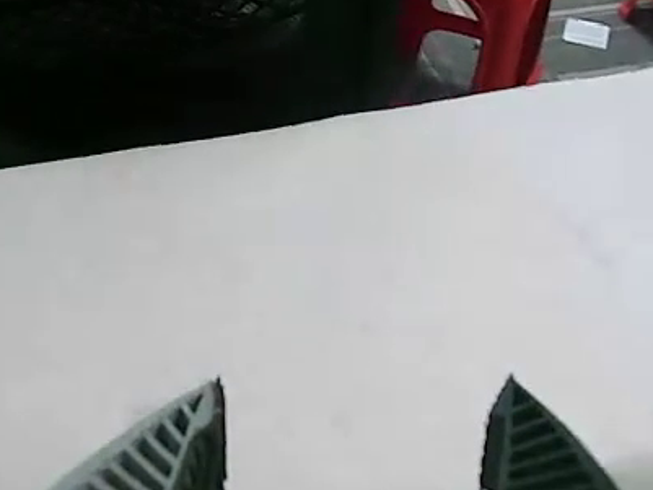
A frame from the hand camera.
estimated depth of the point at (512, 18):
123.8 cm
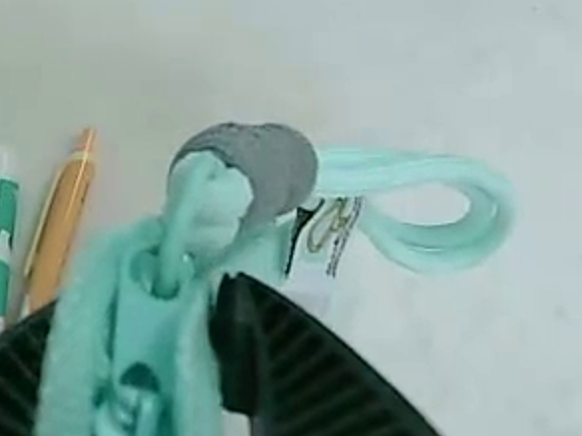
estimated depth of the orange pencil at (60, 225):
29.6 cm
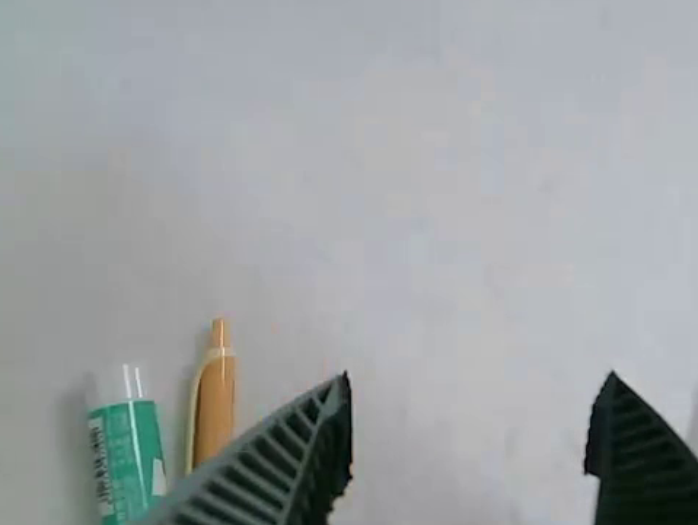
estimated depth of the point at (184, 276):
24.7 cm
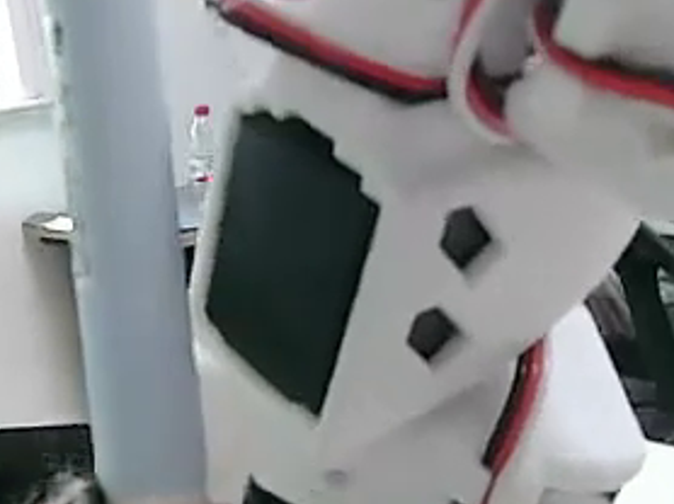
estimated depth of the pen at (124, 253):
12.1 cm
